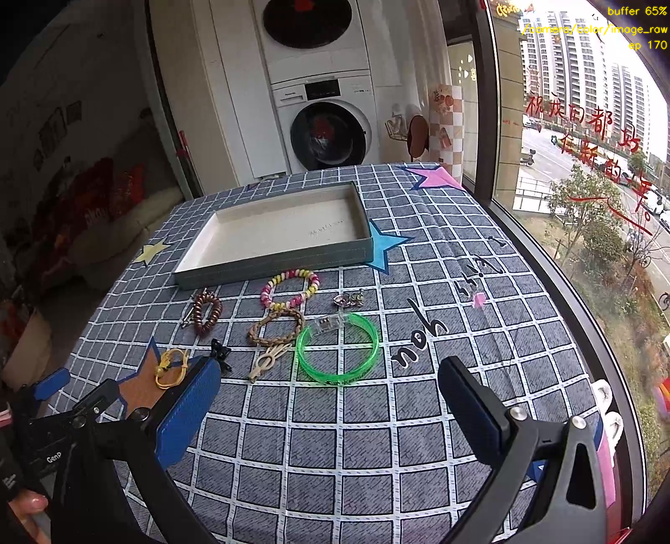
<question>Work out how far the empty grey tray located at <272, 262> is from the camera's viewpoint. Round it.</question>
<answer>Roughly 32 cm</answer>
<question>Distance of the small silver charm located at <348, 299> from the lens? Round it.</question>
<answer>Roughly 28 cm</answer>
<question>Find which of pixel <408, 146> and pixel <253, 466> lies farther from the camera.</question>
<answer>Pixel <408, 146></answer>
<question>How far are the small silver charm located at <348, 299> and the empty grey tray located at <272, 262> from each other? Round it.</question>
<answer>Roughly 11 cm</answer>
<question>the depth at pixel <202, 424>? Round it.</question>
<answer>Roughly 20 cm</answer>
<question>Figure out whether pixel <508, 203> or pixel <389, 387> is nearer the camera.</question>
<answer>Pixel <389, 387></answer>
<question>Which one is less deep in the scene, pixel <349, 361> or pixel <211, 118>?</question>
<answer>Pixel <349, 361></answer>
